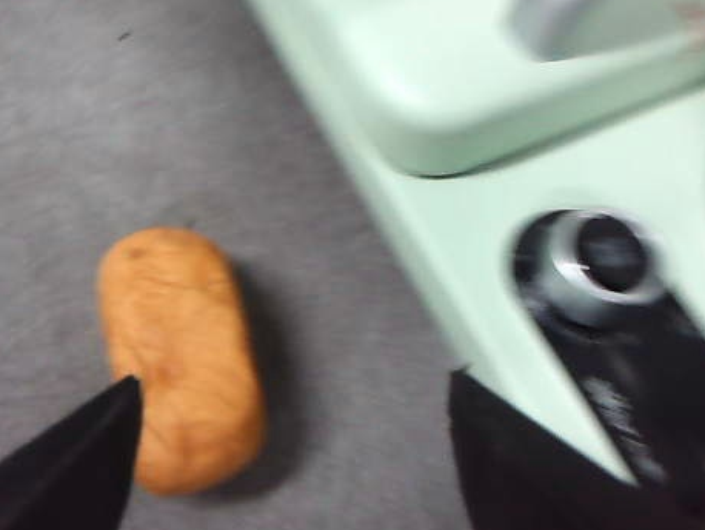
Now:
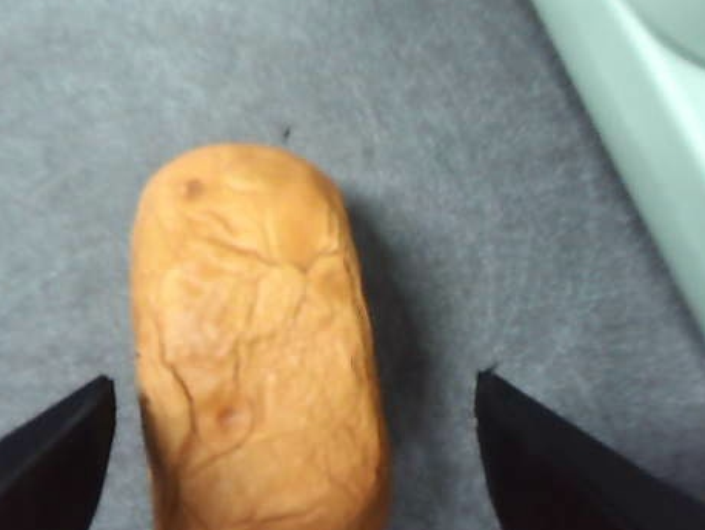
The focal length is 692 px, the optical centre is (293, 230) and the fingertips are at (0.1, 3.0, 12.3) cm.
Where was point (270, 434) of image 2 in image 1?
[190, 379]
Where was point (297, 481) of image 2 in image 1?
[207, 404]
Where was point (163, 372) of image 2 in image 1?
[127, 351]
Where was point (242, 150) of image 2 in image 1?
[164, 230]
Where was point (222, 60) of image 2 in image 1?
[145, 181]
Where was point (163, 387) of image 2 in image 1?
[128, 359]
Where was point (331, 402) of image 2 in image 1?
[224, 360]
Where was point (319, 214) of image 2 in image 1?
[212, 262]
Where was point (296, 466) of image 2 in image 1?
[206, 395]
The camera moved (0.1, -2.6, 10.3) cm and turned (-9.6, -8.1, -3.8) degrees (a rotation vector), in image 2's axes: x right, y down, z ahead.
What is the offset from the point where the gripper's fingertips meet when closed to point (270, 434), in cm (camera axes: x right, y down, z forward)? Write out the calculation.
Match in image 1: (190, 379)
Lens distortion: small
With the camera's turn undone = (190, 379) rotated by (9.6, 8.1, 3.8) degrees = (284, 256)
Shift in y = 256 - 434 = -178 px
Pixels from centre = 256 - 230 = 26 px
Depth = (focal length * move down - pixels from centre * move ahead) / shift = (692 * (-2.6) - 26 * 10.3) / (-178) = (-1799.2 - 267.8) / (-178) = -2067 / (-178) = 11.6 cm
Right of the camera = (x - centre x) * depth / focal length = (270 - 293) * 11.6 / 692 = -0.4 cm
Down from the camera = (y - centre y) * depth / focal length = (434 - 230) * 11.6 / 692 = 3.4 cm
From the fingertips = (right, down, depth) - fingertips = (-0.4, 3.4, 11.6) - (0.1, 3.0, 12.3) = (-0.5, 0.4, -0.7) cm
Would closing now pinch that exact spot? yes
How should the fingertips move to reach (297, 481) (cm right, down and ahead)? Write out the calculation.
Match in image 1: (207, 404)
Lens distortion: small
With the camera's turn undone = (207, 404) rotated by (9.6, 8.1, 3.8) degrees = (299, 281)
Shift in y = 281 - 481 = -200 px
Pixels from centre = 281 - 230 = 51 px
Depth = (focal length * move down - pixels from centre * move ahead) / shift = (692 * (-2.6) - 51 * 10.3) / (-200) = (-1799.2 - 525.3) / (-200) = -2324.5 / (-200) = 11.6 cm
Right of the camera = (x - centre x) * depth / focal length = (297 - 293) * 11.6 / 692 = 0.1 cm
Down from the camera = (y - centre y) * depth / focal length = (481 - 230) * 11.6 / 692 = 4.2 cm
From the fingertips = (right, down, depth) - fingertips = (0.1, 4.2, 11.6) - (0.1, 3.0, 12.3) = (0.0, 1.2, -0.7) cm
Would closing now pinch that exact spot? yes
